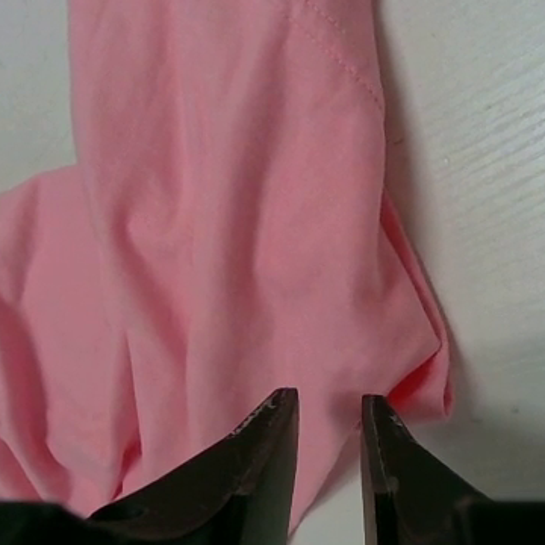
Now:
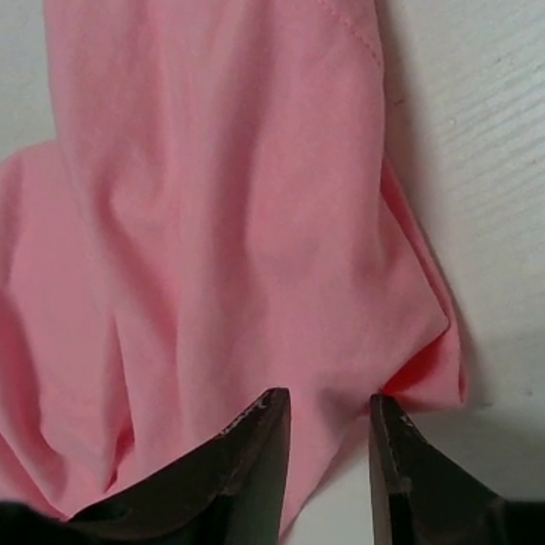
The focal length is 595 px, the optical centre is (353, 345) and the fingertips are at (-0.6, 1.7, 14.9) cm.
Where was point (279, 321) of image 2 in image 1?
[284, 341]
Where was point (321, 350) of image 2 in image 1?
[322, 368]
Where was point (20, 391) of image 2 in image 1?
[29, 405]
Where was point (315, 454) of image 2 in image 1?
[315, 467]
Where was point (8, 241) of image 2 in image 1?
[22, 261]
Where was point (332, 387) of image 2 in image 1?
[331, 403]
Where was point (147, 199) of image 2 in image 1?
[162, 225]
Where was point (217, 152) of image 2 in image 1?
[230, 184]
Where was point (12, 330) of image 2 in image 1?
[23, 347]
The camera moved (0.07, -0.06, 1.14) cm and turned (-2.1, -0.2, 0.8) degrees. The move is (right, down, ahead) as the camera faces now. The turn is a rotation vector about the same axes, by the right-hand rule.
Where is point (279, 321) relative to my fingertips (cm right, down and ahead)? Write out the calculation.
Same point in image 1: (284, 341)
Lens distortion: small
Without the rotation = (284, 341) rotated by (2.1, 0.2, -0.8) degrees = (286, 320)
Disparity in x = 286 - 279 = 7 px, too small to triangulate
Estimated depth ≈ 17.0 cm
Right of the camera = (x - centre x) × depth / focal length = (279 - 353) × 17.0 / 595 = -2.1 cm
Down from the camera = (y - centre y) × depth / focal length = (321 - 345) × 17.0 / 595 = -0.7 cm
Offset = (right, down, depth) - fingertips = (-2.1, -0.7, 17.0) - (-0.6, 1.7, 14.9) = (-1.5, -2.4, 2.1) cm
Between the fingers? no
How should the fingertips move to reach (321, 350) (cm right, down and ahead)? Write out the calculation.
Same point in image 1: (322, 368)
Lens distortion: small
Without the rotation = (322, 368) rotated by (2.1, 0.2, -0.8) degrees = (324, 347)
Disparity in x = 324 - 321 = 3 px, too small to triangulate
Estimated depth ≈ 15.5 cm
Right of the camera = (x - centre x) × depth / focal length = (321 - 353) × 15.5 / 595 = -0.8 cm
Down from the camera = (y - centre y) × depth / focal length = (350 - 345) × 15.5 / 595 = 0.1 cm
Offset = (right, down, depth) - fingertips = (-0.8, 0.1, 15.5) - (-0.6, 1.7, 14.9) = (-0.2, -1.6, 0.6) cm
Between the fingers? no
